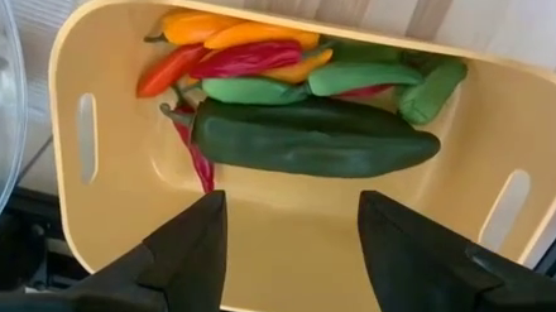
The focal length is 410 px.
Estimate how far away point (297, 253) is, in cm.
24.1
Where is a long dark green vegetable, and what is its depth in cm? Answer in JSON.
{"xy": [315, 143], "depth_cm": 21.0}
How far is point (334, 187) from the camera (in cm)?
25.6
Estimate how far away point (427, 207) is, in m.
0.24
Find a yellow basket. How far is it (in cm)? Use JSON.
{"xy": [504, 137], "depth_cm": 18.8}
